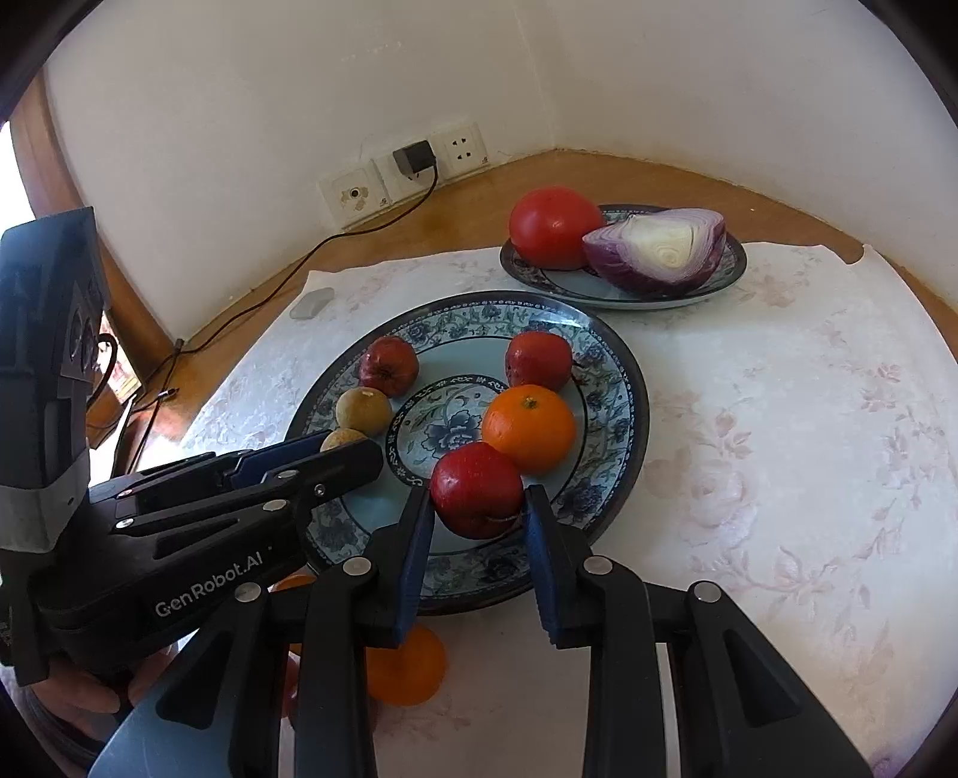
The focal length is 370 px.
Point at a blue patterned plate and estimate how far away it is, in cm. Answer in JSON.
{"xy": [460, 336], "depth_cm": 21.2}
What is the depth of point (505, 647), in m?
0.105
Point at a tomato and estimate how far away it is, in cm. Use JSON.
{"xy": [550, 219], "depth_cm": 20.9}
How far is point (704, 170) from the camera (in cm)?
34.3
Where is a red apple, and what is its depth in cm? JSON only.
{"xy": [473, 487], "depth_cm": 10.7}
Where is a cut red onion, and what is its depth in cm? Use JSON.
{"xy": [673, 249], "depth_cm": 14.8}
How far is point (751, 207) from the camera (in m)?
0.270
